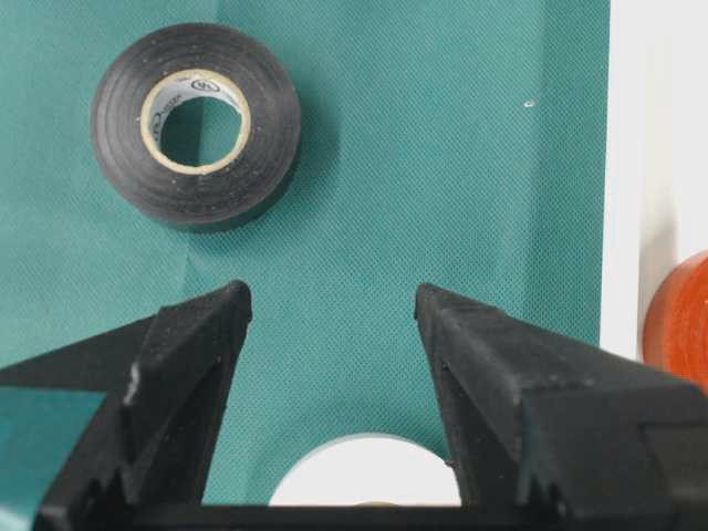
In this image, the depth of the black tape at (x=222, y=198) is roughly 24 centimeters.
The black tape at (x=222, y=198) is roughly 7 centimeters across.
